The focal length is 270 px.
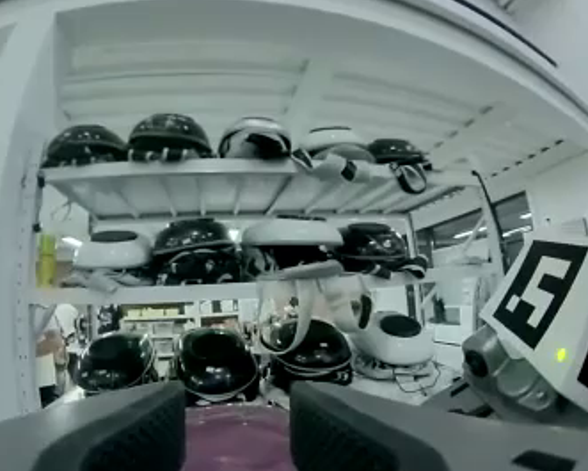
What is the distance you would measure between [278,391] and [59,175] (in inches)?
44.10

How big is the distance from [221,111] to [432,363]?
2.224 m

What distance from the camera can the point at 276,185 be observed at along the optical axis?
3.756 ft

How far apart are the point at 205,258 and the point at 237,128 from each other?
0.507m

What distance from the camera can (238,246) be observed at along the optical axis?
1066 mm

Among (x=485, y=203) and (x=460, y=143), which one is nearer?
(x=485, y=203)

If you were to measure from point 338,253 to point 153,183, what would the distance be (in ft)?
2.528

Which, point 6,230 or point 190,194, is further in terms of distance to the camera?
point 190,194

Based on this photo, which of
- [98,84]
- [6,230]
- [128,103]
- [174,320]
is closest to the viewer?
[6,230]

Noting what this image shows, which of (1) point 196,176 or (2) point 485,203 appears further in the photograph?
(2) point 485,203

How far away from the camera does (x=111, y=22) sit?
87.2cm

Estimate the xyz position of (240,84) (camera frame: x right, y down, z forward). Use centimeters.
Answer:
(-35.6, -112.2, 182.4)

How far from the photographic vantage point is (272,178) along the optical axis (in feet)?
3.456

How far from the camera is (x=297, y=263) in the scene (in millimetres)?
866

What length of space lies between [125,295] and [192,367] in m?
0.343

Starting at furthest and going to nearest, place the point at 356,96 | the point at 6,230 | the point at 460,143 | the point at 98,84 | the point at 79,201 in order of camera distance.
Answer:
the point at 460,143 > the point at 356,96 > the point at 98,84 > the point at 79,201 > the point at 6,230

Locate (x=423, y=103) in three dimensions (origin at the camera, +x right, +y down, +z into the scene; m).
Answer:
(1.195, -1.173, 2.279)

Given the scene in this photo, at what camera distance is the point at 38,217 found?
65.8 centimetres

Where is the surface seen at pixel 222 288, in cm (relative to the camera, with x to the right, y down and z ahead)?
(-21.4, 16.4, 78.8)

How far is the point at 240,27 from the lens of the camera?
114.0 cm

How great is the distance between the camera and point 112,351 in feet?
2.645

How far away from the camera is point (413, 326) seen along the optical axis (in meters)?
1.086

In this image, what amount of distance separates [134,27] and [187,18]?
26.0 centimetres
